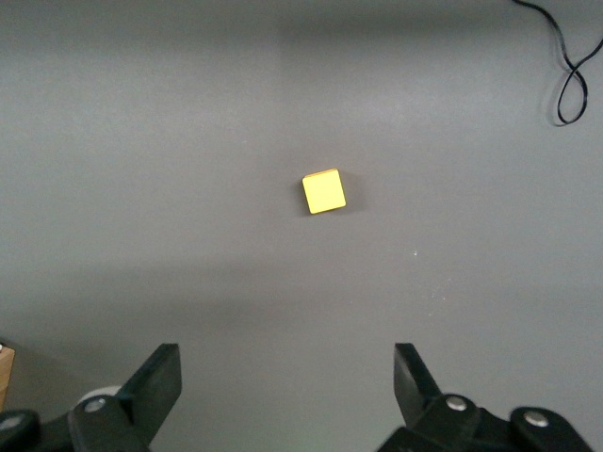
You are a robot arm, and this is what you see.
Give me the direct distance from the block seen at (323, 191) to the point at (122, 196).
1: 19.8 cm
2: 31.9 cm
Answer: 2
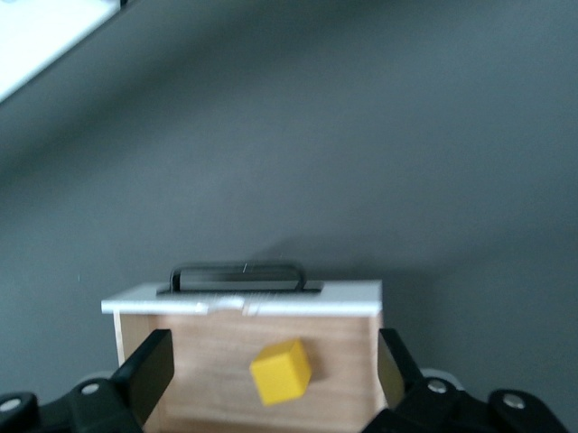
Give me the direct distance from the point at (515, 345) to the block seen at (281, 370).
1: 50.0 cm
2: 33.8 cm
3: 22.8 cm
Answer: 2
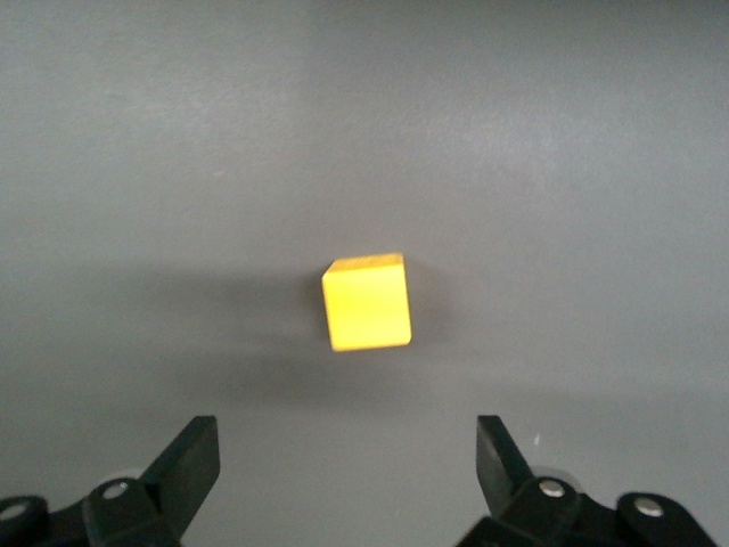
Give me the direct distance from the block seen at (367, 301) to the point at (93, 361).
1: 11.7 cm
2: 23.3 cm
Answer: 2
